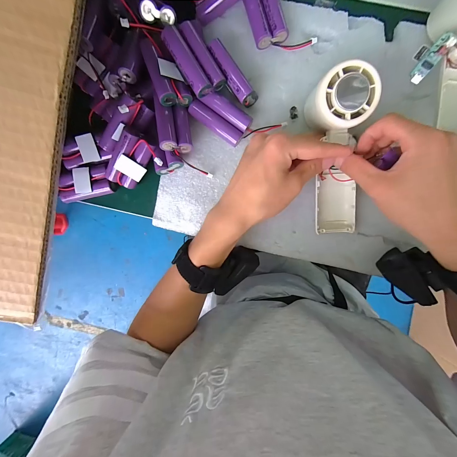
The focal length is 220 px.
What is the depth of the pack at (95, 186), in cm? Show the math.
Edges: (58, 193), (116, 184)
True span ≈ 7.3 cm
Apparent span = sqrt((116 - 58)^2 + (193 - 184)^2) = 59 px
Distance = focal length * true span / apparent span = 220 * 7.3 / 59 = 27.2 cm
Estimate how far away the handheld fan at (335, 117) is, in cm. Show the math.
Edges: (352, 60), (317, 234)
True span ≈ 19.1 cm
Apparent span = sqrt((352 - 317)^2 + (234 - 60)^2) = 177 px
Distance = focal length * true span / apparent span = 220 * 19.1 / 177 = 23.7 cm
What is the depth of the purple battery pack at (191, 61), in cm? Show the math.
Edges: (165, 26), (206, 94)
True span ≈ 8.0 cm
Apparent span = sqrt((206 - 165)^2 + (94 - 26)^2) = 79 px
Distance = focal length * true span / apparent span = 220 * 8.0 / 79 = 22.3 cm
